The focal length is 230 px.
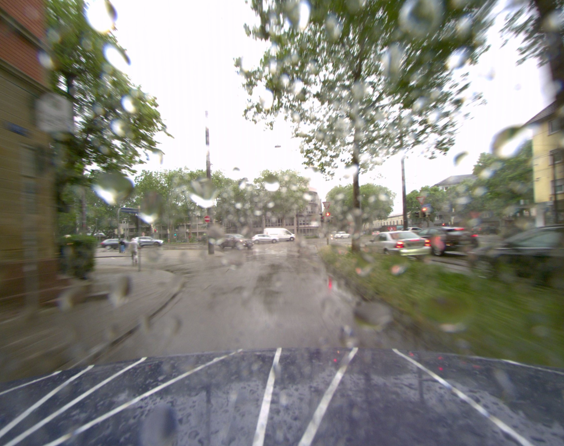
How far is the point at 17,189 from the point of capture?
429cm

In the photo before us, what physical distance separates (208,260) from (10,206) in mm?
11524

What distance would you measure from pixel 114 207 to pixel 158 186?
1201 inches

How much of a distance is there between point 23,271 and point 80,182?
8.15 metres

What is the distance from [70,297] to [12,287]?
3.65ft

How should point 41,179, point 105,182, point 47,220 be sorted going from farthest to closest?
1. point 105,182
2. point 47,220
3. point 41,179

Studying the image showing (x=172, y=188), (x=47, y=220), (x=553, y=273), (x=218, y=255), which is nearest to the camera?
(x=553, y=273)

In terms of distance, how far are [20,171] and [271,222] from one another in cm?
7431

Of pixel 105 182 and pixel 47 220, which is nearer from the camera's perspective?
pixel 47 220

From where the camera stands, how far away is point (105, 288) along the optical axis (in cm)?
736

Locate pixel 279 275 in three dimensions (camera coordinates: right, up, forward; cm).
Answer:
(-11, -207, 873)

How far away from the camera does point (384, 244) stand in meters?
11.1

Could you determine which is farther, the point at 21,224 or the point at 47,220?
the point at 47,220

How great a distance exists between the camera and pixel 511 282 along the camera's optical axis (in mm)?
4266

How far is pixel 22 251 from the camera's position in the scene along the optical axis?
166 inches

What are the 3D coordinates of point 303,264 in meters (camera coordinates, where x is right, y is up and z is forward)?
(1.06, -2.15, 11.43)

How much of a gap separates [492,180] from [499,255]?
3432 centimetres

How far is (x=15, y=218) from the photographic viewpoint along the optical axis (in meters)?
4.19

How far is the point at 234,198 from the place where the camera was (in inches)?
2456

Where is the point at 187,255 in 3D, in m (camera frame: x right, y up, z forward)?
(-8.13, -2.84, 19.10)

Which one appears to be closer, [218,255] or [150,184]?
[218,255]

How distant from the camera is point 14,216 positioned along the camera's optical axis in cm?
420

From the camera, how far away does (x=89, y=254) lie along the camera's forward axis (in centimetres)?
757
